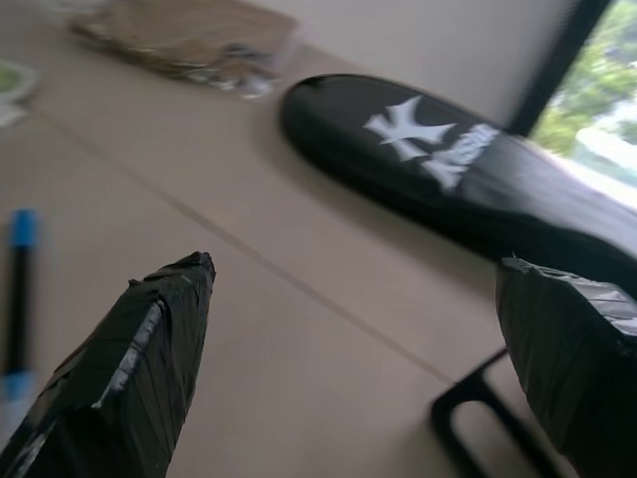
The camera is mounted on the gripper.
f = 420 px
Query: The spot at pixel (x=593, y=441) vs the spot at pixel (x=19, y=393), which is nearer the lens?
[1] the spot at pixel (x=19, y=393) [2] the spot at pixel (x=593, y=441)
Result: 2
Query: How far does the camera sit from the spot at pixel (x=542, y=187)?
[1] 13.9 inches [2] 20.5 inches
Result: 1
Query: Which is nearest the camera out of the spot at pixel (x=596, y=197) and the spot at pixel (x=195, y=212)?
[1] the spot at pixel (x=596, y=197) [2] the spot at pixel (x=195, y=212)
Result: 2
Query: How far does the camera sit from the spot at pixel (x=519, y=271)?
[1] 3.6 inches [2] 27.9 inches [3] 7.1 inches [4] 14.1 inches
Result: 1
Query: How far does the spot at pixel (x=433, y=122) lie from the point of view of this shot?
[1] 11.2 inches [2] 16.2 inches
Result: 2
Query: need distance the spot at pixel (x=593, y=441) to the spot at pixel (x=433, y=122)
[1] 15.0 inches [2] 10.0 inches
Result: 1
Query: For the log: distance between the spot at pixel (x=542, y=187) and the spot at pixel (x=596, y=197)?
[1] 0.6 inches [2] 1.1 inches [3] 1.9 inches [4] 3.4 inches
Result: 3
